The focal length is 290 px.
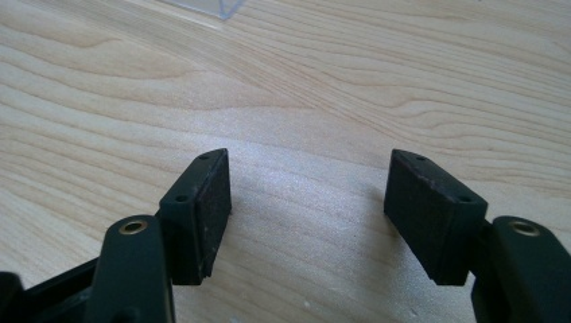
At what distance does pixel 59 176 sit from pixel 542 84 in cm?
21.8

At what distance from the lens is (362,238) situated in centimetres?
10.4

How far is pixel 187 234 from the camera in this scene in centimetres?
6.6

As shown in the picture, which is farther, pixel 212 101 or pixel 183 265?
pixel 212 101

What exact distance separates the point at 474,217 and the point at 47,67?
0.615ft

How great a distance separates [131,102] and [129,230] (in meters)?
0.088

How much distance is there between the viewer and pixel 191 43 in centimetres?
15.2

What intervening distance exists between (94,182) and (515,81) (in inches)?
7.61

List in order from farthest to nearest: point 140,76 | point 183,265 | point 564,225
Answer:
point 140,76 > point 564,225 > point 183,265

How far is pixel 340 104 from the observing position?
13.3 cm

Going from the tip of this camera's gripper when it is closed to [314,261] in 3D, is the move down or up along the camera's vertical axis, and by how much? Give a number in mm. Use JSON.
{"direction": "down", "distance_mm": 28}

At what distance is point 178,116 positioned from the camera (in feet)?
0.424

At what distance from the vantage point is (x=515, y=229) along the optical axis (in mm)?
63

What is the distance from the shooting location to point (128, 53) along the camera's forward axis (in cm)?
14.8

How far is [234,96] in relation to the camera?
0.135 metres

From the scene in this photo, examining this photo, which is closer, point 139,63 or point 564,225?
point 564,225

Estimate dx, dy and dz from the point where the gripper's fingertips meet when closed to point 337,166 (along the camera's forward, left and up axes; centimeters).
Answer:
(0.5, -1.2, 0.5)

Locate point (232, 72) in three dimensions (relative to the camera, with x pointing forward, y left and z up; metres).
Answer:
(0.142, 0.026, 0.043)

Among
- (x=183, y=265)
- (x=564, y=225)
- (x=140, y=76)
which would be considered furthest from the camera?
(x=140, y=76)

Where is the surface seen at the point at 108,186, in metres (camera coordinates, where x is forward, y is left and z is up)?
(0.114, 0.069, -0.010)

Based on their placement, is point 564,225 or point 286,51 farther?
point 286,51

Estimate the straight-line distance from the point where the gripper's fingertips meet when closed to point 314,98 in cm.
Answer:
4.2

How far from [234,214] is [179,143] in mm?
40

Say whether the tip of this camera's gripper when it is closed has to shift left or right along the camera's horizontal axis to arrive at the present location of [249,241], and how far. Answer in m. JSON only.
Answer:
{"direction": "left", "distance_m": 0.021}

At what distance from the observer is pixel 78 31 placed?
6.14 inches

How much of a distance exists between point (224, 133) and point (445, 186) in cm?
8.6

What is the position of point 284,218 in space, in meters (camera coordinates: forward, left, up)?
(0.107, 0.000, -0.021)
